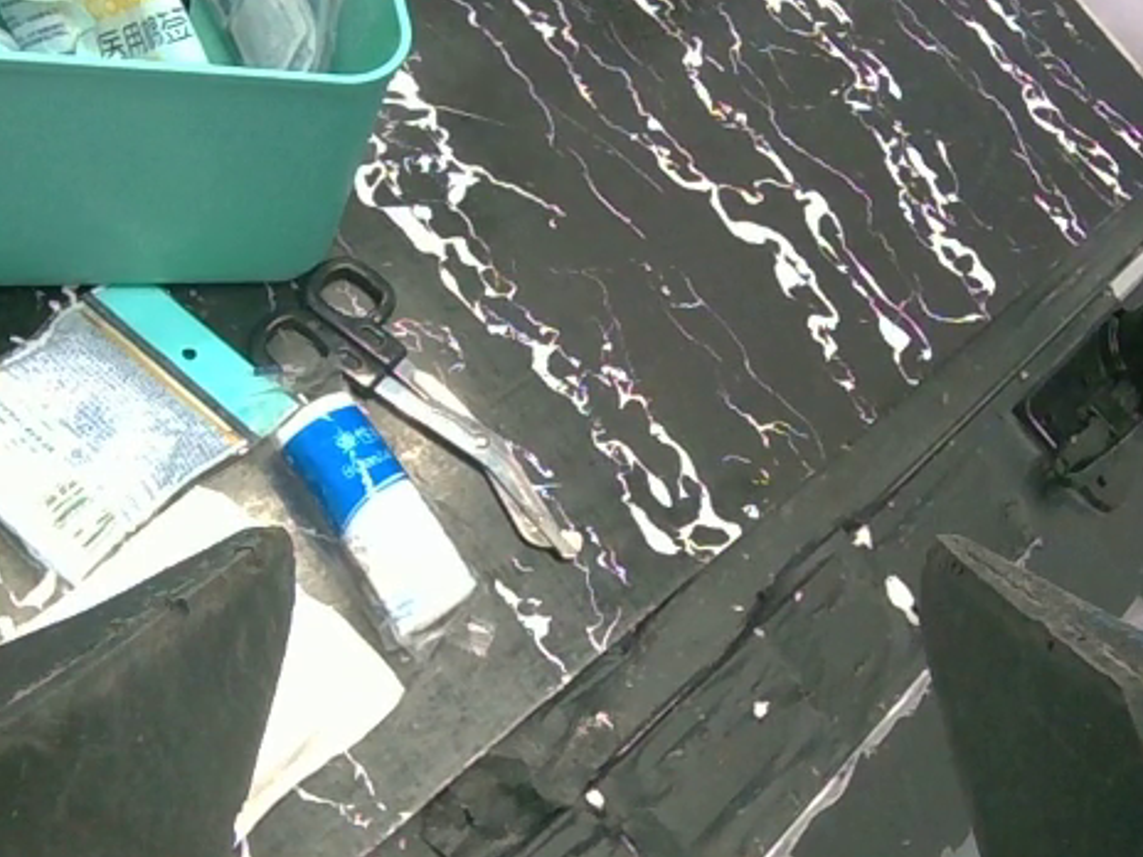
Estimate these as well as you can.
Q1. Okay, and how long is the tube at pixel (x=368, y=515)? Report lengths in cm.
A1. ~8.3 centimeters

